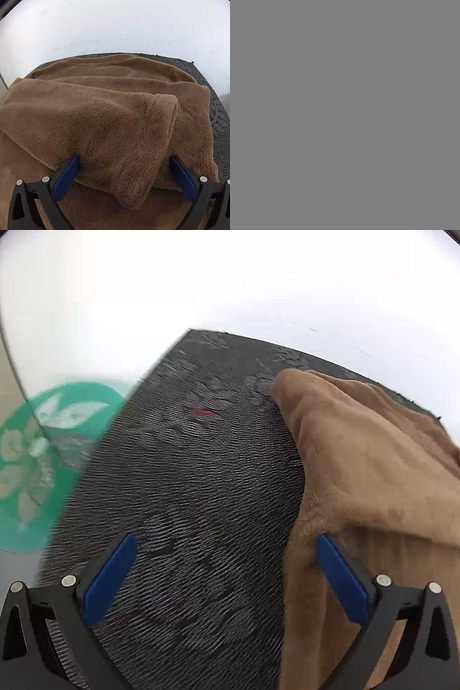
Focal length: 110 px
**Question:** How far away does pixel (114, 215) sit from the point where this was shot? Answer in a sentence.
**Answer:** The camera is 0.074 meters from pixel (114, 215).

**Question:** Determine whether the brown fleece garment at (105, 124) is positioned at a distance of less than 0.08 meters from the camera. Reply YES or NO.
**Answer:** NO.

**Question:** So how far away from us is pixel (114, 198) in this picture? Tell me briefly.
**Answer:** 0.085 meters, roughly.

**Question:** Between pixel (54, 62) and pixel (34, 146), what's closest to the camera? Answer in a sentence.
**Answer:** That's pixel (34, 146).

**Question:** Is the separation between pixel (124, 102) and the camera under 0.2 meters? Reply YES or NO.
**Answer:** YES.

**Question:** Give the depth of pixel (157, 203) relative to the camera. Answer in a sentence.
**Answer:** I'd estimate 0.077 meters.

**Question:** How far away does pixel (56, 75) sit from the point where this was shot? Answer in a sentence.
**Answer:** It's 0.262 meters away.

